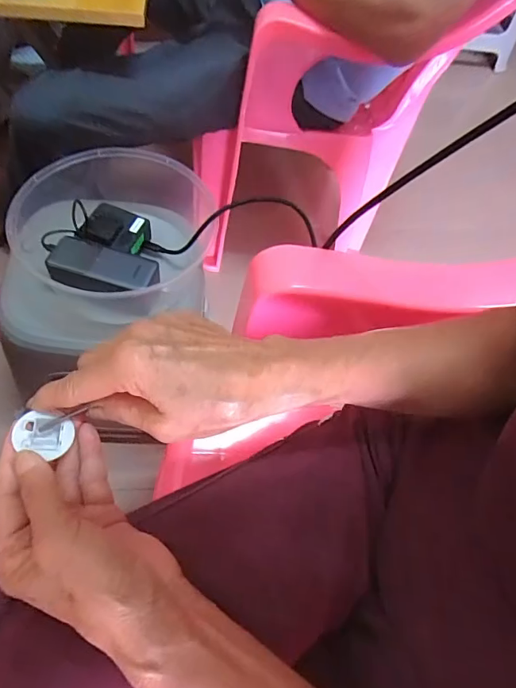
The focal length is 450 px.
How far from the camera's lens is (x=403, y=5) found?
531 millimetres

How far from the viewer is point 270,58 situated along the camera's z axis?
2.031 feet

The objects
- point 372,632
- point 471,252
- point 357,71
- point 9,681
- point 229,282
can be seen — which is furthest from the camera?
point 471,252

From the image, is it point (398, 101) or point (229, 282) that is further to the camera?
point (229, 282)

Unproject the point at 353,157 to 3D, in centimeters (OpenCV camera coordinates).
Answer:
(17.3, -34.3, 83.6)

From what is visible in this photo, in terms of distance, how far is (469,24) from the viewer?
57.8 cm

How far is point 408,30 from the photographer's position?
0.552 metres

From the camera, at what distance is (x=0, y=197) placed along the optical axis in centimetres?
85.6

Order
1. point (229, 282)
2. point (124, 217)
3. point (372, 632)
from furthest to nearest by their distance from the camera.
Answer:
point (229, 282)
point (124, 217)
point (372, 632)

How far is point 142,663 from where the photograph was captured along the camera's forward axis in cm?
19.4

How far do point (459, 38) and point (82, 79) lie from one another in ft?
1.624

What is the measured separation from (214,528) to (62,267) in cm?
37.0

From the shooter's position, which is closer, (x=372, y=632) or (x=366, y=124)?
(x=372, y=632)

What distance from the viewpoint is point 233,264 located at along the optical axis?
1.005 metres

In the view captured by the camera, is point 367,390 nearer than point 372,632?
Yes

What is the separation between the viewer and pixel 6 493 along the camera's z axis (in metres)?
0.233

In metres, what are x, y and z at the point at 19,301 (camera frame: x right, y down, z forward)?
(-0.283, -0.050, 0.507)

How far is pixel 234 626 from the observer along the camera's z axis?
0.232 meters

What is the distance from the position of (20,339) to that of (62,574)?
0.390 m

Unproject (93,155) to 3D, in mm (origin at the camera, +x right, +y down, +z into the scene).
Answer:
(-215, -245, 564)

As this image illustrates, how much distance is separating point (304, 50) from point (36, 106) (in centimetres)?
36.6

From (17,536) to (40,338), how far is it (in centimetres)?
34.5

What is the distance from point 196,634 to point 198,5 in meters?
1.019
